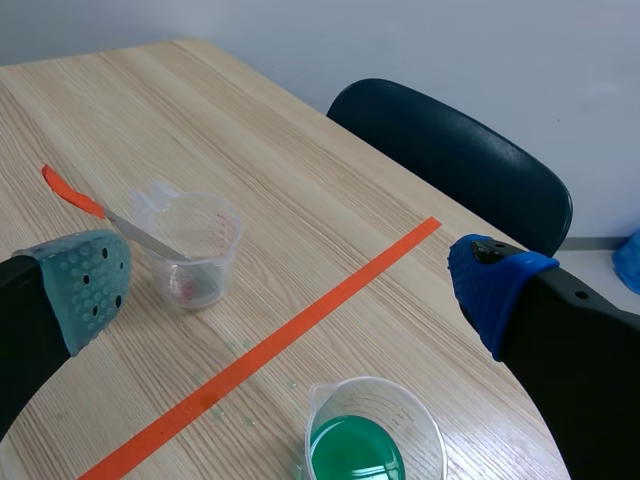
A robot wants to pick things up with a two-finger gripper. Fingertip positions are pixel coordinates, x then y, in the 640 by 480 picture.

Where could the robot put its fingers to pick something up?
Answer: [[61, 222], [90, 191]]

